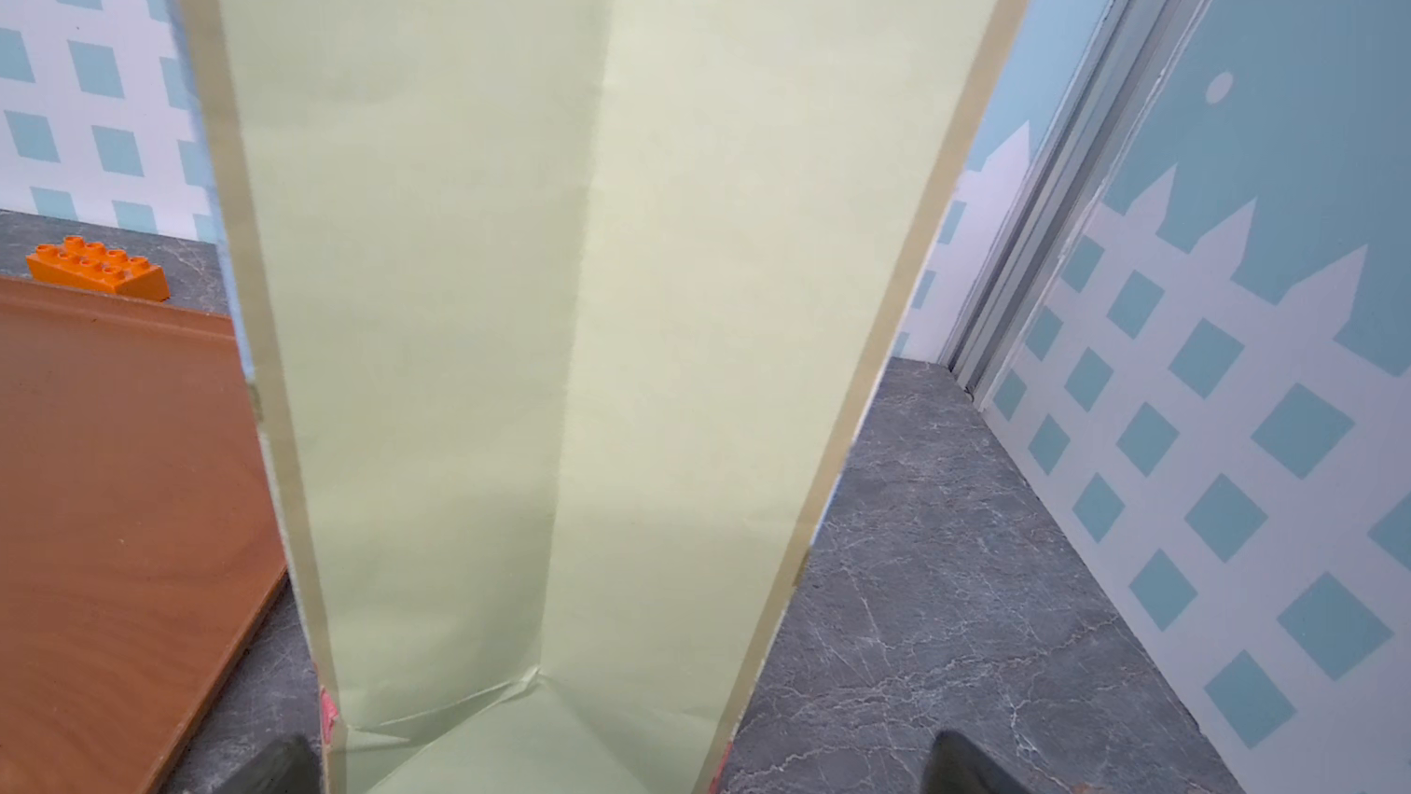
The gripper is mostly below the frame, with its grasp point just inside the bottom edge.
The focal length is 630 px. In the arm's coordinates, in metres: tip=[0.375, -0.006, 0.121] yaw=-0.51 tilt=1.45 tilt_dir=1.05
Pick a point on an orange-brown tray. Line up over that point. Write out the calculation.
Orange-brown tray: at (10, 549)
Going straight down, the gripper lands: below the image
Error right in the image ≈ -0.211 m
Error up in the image ≈ 0.118 m
Image right, in the arm's axes = (cos(yaw), sin(yaw)) = (cos(-0.51), sin(-0.51)) = (0.873, -0.488)
Image up, in the arm's axes = (-sin(yaw), cos(yaw)) = (0.488, 0.873)
Move = error right × image right + error up × image up = -0.211 × (0.873, -0.488) + 0.118 × (0.488, 0.873) = (-0.127, 0.206) m
Goal = tip + move = (0.375, -0.006) + (-0.127, 0.206) = (0.248, 0.200) m
Length of the move = √((-0.127)² + 0.206²) = 0.242 m
Lined up before the move (within 0.02 m)? 0.242 ≥ 0.02, so no
